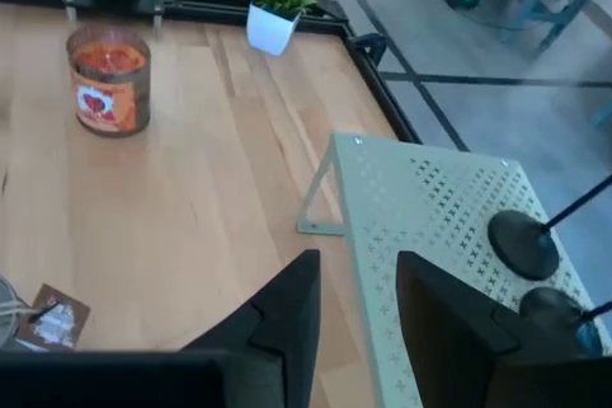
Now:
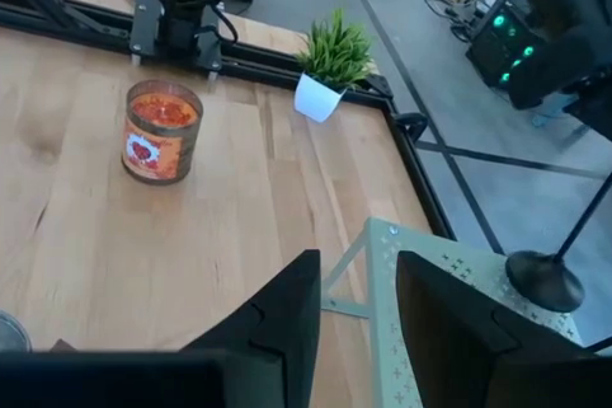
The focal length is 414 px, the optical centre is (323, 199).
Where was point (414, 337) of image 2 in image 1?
on the gripper
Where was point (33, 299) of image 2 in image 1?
[14, 261]
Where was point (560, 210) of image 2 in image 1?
[533, 122]
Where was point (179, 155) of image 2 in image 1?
[135, 103]
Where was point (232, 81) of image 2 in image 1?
[180, 25]
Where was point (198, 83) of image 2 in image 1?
[143, 30]
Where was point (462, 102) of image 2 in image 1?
[427, 26]
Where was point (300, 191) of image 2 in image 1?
[266, 125]
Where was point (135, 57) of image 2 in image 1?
[70, 11]
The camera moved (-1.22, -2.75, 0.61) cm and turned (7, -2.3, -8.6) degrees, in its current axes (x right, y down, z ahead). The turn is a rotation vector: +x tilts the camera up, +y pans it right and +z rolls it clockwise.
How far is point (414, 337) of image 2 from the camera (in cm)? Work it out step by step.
In image 1: it moves with the camera, so can't triangulate
Estimated depth: about 9.1 cm
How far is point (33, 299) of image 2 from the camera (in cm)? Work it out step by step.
In image 1: (14, 261)
Lens distortion: small
Corrected for the turn = (14, 261) rotated by (-7, 2.3, 8.6) degrees = (24, 265)
Parallax in y = 265 - 299 = -34 px
Pixels from centre = 265 - 199 = 66 px
Depth = (focal length * move down - pixels from centre * move ahead) / parallax = (414 * (-2.75) - 66 * 0.61) / (-34) = (-1138.5 - 40.26) / (-34) = -1178.76 / (-34) = 34.7 cm
